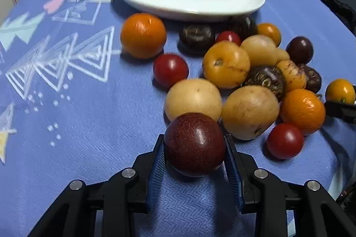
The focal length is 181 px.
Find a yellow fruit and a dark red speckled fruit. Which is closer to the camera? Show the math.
Yellow fruit: pixel (339, 91), depth ≈ 14.1 cm
Dark red speckled fruit: pixel (194, 143), depth ≈ 9.5 cm
Depths: 9.5 < 14.1
Closer: dark red speckled fruit
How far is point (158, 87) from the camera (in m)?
0.166
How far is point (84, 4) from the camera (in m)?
0.234
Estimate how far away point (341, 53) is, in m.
0.272
